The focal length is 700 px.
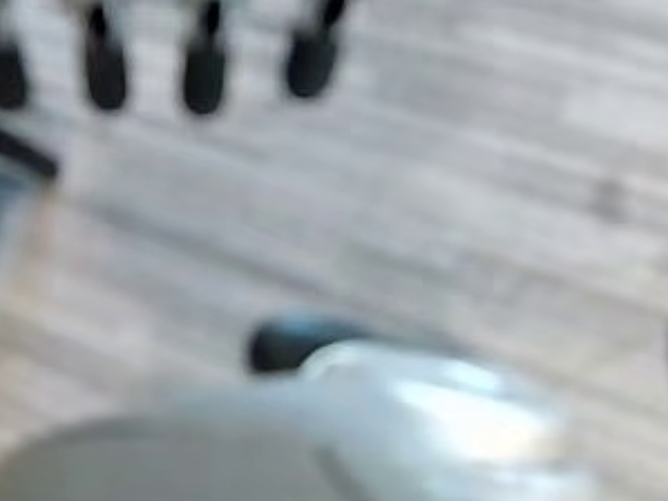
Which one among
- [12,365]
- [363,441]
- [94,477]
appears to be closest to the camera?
[94,477]

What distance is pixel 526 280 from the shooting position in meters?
0.590

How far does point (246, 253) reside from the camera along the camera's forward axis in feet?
1.920

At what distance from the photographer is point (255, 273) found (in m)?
0.584

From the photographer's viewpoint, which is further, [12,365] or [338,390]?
[12,365]

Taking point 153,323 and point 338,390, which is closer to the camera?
point 338,390

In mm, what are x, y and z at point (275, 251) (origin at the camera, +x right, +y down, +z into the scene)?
(-48, 1, 586)

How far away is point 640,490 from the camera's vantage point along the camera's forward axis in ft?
1.911

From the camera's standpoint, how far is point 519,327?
1.928 ft

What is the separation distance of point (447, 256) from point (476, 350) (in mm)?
75

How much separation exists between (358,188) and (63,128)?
0.856ft

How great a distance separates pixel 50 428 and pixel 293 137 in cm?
32.3

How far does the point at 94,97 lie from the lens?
0.531 ft

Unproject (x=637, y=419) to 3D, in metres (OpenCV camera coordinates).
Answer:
(0.214, 0.122, 0.586)

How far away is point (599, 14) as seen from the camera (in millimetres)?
608

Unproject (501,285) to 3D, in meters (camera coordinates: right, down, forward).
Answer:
(0.124, 0.026, 0.590)

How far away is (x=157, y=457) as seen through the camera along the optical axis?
0.153 meters

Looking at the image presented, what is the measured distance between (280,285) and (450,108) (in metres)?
0.196

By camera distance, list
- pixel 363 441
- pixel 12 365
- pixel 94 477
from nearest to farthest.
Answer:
1. pixel 94 477
2. pixel 363 441
3. pixel 12 365

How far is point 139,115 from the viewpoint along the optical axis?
0.591 meters

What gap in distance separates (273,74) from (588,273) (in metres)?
0.288

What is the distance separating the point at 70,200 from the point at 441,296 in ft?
1.042
